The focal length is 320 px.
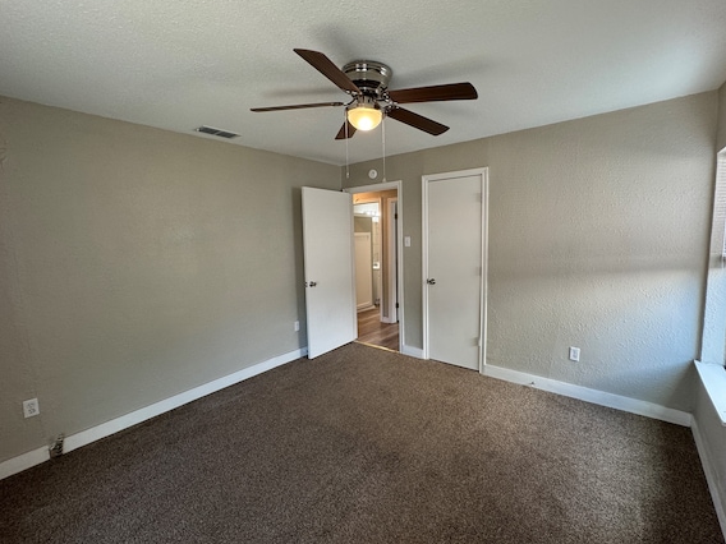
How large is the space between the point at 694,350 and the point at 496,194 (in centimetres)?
182

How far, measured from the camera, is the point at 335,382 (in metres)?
3.13

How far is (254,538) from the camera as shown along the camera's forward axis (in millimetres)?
1574

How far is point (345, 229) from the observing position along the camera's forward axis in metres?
4.01

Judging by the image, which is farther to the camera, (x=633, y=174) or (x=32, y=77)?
(x=633, y=174)

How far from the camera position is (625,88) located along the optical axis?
190 centimetres

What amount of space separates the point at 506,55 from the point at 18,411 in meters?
3.50

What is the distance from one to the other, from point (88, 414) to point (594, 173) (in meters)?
4.12

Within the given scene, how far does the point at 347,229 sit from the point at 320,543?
3071 mm

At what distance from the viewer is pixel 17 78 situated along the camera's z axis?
5.89 ft

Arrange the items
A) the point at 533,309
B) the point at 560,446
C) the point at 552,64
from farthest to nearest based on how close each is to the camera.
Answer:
the point at 533,309 → the point at 560,446 → the point at 552,64

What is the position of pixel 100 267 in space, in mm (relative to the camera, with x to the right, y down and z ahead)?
(-1857, -33, 2402)

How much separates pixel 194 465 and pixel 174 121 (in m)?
2.40

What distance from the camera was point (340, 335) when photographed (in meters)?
4.05

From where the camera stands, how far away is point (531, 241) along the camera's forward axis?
109 inches

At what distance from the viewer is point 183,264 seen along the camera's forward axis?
9.25 ft

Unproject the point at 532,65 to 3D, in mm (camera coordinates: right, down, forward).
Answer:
(900, -1091, 1653)

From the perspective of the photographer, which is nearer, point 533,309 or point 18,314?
point 18,314

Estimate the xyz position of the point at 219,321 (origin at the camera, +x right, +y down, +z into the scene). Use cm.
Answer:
(-132, 46, 309)

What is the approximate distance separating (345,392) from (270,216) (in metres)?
1.91

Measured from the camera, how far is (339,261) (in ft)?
13.0

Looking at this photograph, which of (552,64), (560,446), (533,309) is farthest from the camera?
(533,309)

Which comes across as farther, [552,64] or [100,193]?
[100,193]
